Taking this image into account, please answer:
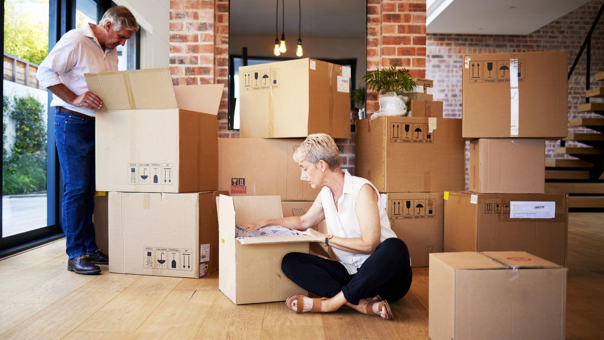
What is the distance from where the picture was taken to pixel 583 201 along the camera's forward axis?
5508 millimetres

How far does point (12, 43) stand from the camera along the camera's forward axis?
2863 mm

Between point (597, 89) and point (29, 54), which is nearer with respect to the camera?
point (29, 54)

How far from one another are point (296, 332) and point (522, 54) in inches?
71.8

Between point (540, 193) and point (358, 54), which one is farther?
point (358, 54)

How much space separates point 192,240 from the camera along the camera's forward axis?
2.26 meters

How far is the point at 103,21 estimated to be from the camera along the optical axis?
93.2 inches

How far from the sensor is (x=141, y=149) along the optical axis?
90.1 inches

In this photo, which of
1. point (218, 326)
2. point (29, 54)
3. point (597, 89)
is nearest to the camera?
point (218, 326)

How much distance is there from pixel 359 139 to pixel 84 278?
187 cm

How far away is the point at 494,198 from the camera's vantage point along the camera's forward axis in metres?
2.26

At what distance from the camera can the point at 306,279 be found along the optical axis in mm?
1787

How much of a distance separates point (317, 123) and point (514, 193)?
117 centimetres

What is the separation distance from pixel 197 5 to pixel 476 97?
204 centimetres

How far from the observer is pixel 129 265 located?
2.32m

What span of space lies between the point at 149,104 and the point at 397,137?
4.74ft

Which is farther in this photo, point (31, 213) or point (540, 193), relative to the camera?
point (31, 213)

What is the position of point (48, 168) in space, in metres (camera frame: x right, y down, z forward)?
(-2.03, -0.01, 3.36)

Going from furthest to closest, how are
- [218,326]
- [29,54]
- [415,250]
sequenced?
[29,54], [415,250], [218,326]

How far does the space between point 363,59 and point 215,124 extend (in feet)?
4.21

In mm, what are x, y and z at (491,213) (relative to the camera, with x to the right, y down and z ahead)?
(1022, 237, 2262)

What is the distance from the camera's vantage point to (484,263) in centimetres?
135

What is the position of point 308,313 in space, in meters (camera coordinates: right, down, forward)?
(0.03, 0.59, 1.74)
